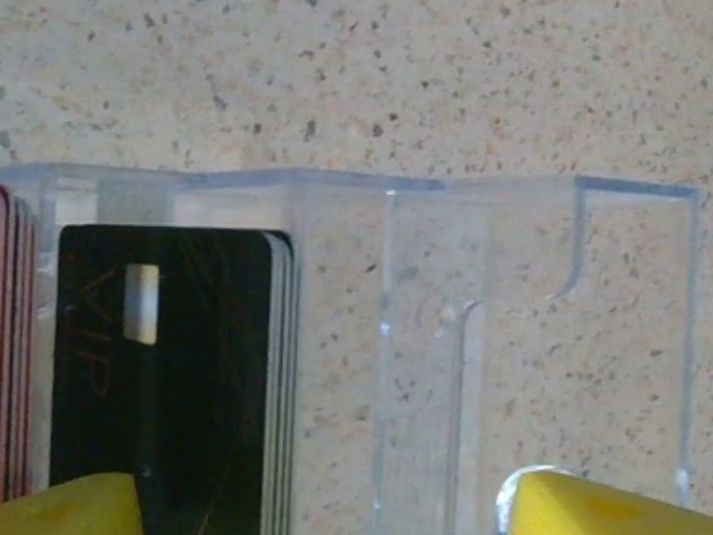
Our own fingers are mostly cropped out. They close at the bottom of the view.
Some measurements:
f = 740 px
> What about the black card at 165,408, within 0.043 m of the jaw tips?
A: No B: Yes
B
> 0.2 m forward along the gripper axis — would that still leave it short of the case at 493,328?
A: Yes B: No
B
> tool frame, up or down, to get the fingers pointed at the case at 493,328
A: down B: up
A
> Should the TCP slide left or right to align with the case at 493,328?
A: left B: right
B
